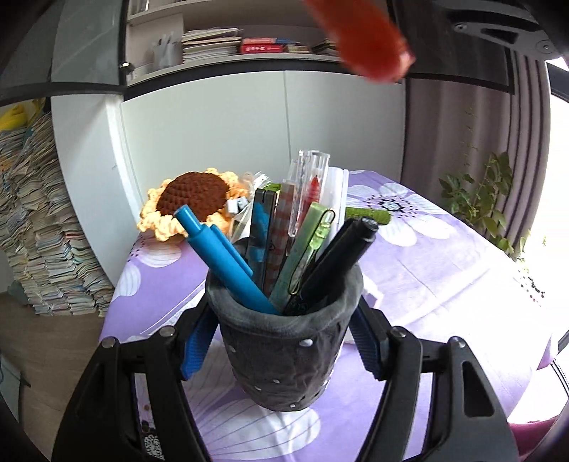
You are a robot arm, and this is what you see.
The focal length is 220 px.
How far away does point [454, 330] sit from the point where this was shot, in centimetres?
That's 15 cm.

Judge whether point [245, 296] lies more than 10 cm away from the camera.
No

Guess how far point [128, 214] is from the lens. (in centimetres)
It's about 55 cm away.

Tell which is farther away: point [404, 282] or point [186, 98].
That would be point [186, 98].

is point [221, 316] closer than 10 cm to the camera
Yes

Please report the distance between the lens and point [212, 258]. (in centimetres)
It's about 8 cm away.

Distance between point [128, 214] and point [212, 258] please
(in centimetres)
Looks like 67 cm.

